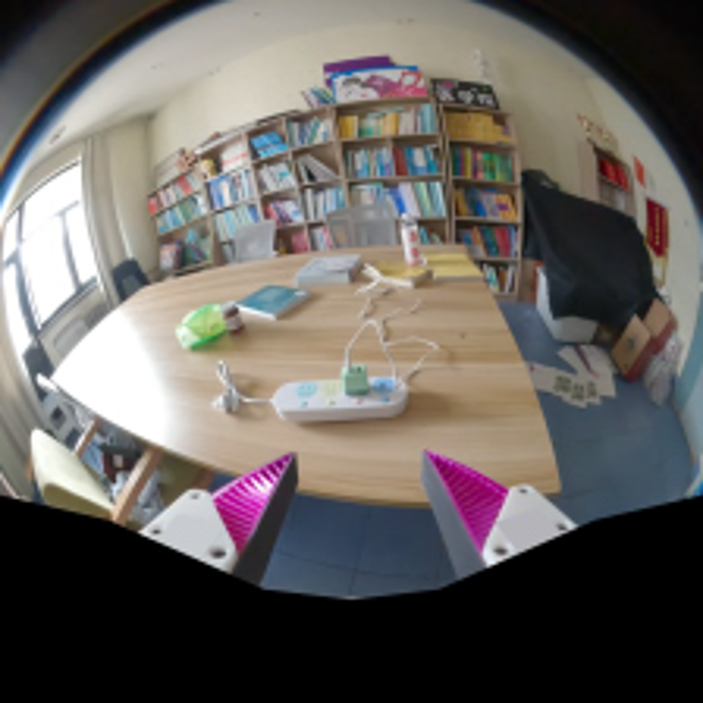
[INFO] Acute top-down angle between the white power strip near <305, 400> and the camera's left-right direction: 1 deg
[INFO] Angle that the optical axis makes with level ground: 35 deg
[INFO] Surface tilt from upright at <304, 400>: 89 deg
